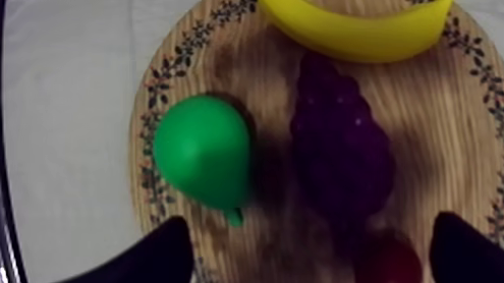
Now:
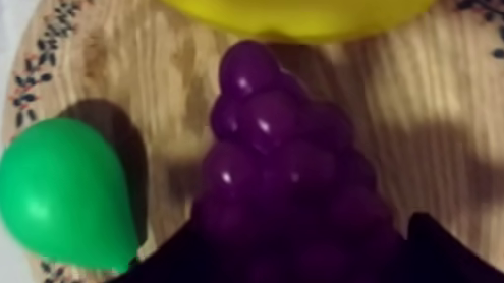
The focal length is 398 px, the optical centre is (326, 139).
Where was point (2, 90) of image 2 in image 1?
[131, 82]
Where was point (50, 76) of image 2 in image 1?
[184, 73]
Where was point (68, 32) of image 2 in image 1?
[203, 44]
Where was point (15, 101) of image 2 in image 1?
[150, 88]
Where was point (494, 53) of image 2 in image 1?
[471, 72]
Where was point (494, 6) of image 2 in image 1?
[470, 45]
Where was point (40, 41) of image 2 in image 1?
[178, 48]
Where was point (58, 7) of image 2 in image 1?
[195, 27]
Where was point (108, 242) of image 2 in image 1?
[237, 178]
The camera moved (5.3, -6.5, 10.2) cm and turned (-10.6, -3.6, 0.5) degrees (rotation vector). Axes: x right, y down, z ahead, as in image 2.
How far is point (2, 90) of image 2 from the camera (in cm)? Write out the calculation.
Match in image 1: (131, 82)
Lens distortion: too large to triangulate
Depth by eye ≈ 17.0 cm
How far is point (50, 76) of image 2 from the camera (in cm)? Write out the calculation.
Match in image 1: (184, 73)
Lens distortion: too large to triangulate
Depth by eye ≈ 16.3 cm
